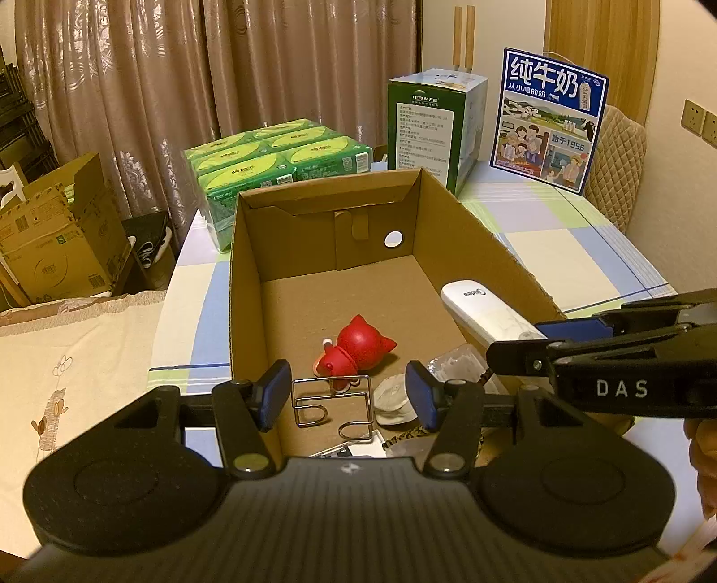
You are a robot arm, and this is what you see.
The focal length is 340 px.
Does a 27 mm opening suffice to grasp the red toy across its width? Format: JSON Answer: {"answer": false}
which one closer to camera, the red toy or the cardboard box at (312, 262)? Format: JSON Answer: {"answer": "red toy"}
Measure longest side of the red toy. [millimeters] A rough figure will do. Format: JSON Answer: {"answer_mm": 60}
